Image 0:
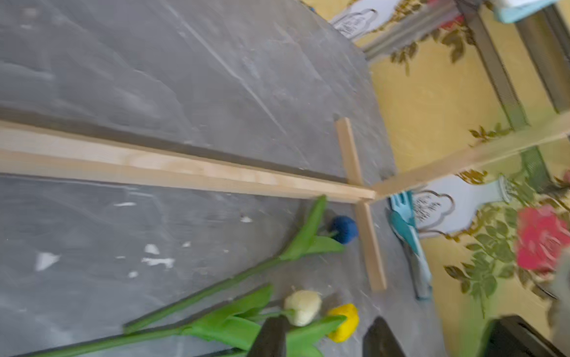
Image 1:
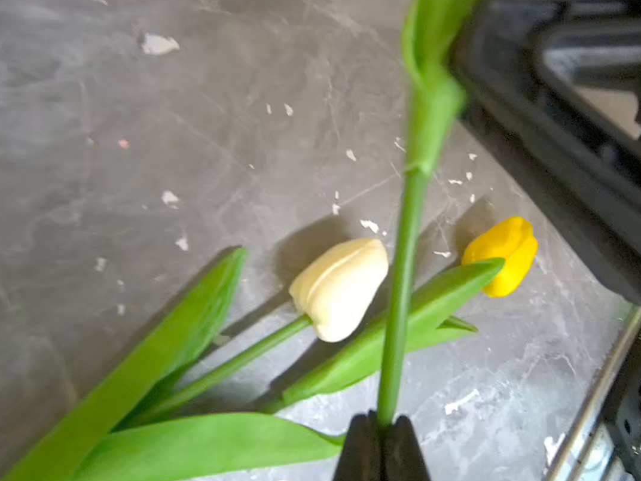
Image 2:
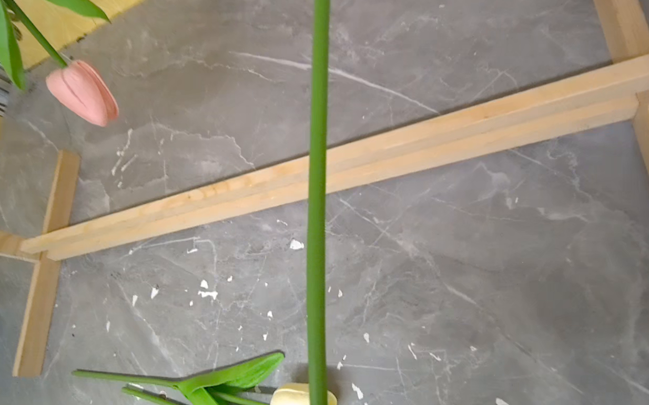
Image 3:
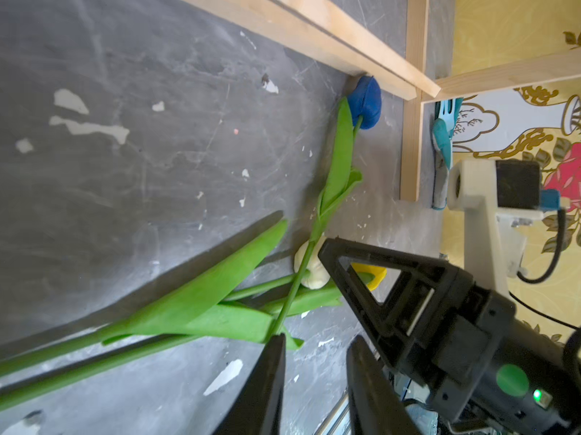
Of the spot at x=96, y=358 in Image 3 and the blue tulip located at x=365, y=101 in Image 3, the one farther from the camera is the blue tulip located at x=365, y=101 in Image 3.
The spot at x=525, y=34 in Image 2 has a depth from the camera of 285 millimetres.
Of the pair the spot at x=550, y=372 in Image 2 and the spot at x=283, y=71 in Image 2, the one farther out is the spot at x=283, y=71 in Image 2.
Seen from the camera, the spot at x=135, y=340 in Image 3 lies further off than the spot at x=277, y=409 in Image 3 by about 44 millimetres.
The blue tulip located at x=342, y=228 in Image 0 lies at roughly 455 millimetres from the camera.
